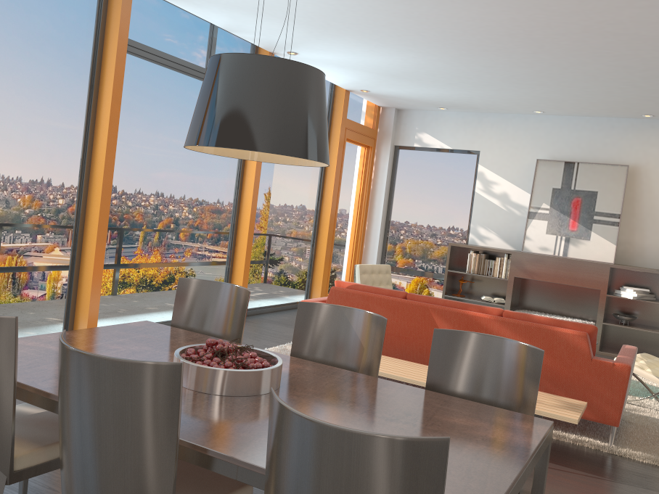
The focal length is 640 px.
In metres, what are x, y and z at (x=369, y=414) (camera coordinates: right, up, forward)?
(0.15, -0.61, 2.35)

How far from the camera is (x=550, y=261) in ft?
27.9

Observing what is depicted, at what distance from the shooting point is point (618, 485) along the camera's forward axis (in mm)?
3858

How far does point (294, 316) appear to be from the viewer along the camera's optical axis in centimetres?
834

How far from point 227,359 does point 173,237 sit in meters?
4.36

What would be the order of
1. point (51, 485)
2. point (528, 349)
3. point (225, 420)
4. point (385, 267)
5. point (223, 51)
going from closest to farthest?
1. point (225, 420)
2. point (528, 349)
3. point (51, 485)
4. point (223, 51)
5. point (385, 267)

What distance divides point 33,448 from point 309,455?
131 centimetres

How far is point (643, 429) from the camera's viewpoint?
4.96m

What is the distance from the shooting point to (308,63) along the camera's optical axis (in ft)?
25.3

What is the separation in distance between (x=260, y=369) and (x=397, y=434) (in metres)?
0.57

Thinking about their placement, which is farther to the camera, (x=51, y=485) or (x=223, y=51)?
(x=223, y=51)

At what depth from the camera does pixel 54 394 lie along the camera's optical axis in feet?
7.11

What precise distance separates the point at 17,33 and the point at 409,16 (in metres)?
3.11

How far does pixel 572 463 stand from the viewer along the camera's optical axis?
4150 mm

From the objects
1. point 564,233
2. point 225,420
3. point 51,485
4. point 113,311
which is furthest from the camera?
point 564,233

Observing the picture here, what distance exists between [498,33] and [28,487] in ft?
16.1

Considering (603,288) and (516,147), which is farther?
(516,147)

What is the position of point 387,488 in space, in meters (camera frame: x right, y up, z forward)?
(0.13, -0.52, 1.41)

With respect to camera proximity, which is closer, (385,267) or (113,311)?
(113,311)

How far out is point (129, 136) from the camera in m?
5.95

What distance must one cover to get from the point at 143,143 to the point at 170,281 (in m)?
1.47

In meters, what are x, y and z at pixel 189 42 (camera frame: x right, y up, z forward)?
(-1.41, 2.07, 6.48)

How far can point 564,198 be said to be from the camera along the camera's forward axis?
8.85 meters
